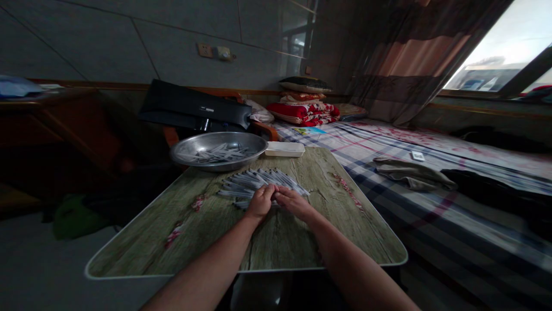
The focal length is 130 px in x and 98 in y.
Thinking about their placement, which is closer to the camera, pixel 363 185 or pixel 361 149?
pixel 363 185

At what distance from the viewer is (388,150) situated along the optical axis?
2.860 ft

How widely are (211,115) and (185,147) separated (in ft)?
1.765

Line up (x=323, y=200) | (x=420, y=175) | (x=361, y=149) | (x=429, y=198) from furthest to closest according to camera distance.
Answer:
(x=361, y=149) > (x=420, y=175) > (x=429, y=198) > (x=323, y=200)

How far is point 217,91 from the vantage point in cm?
114.9

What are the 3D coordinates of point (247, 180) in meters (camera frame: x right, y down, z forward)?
(-0.102, 0.122, 0.503)

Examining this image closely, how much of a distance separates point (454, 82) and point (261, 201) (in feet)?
16.808

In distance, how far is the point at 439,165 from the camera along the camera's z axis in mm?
709

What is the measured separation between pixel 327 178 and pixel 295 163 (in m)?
0.165

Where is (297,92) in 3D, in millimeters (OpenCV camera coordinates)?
(212, -799, 1247)

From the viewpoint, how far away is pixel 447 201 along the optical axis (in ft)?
1.561

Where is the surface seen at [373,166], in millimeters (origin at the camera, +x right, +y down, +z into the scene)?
(530, 77, 686)

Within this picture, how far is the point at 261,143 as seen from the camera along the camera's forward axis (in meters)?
0.675

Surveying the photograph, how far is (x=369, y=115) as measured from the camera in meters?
1.753

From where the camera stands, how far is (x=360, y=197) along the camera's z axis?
0.450 metres

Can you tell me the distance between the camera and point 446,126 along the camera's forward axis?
137.9 cm

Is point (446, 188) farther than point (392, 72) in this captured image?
No

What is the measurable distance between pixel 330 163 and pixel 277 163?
0.268 m

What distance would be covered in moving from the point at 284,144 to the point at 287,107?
63.9cm

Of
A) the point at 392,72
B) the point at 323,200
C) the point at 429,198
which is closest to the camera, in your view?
the point at 323,200

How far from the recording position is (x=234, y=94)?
1.261 m

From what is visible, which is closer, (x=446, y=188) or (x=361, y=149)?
(x=446, y=188)

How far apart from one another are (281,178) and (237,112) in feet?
3.074
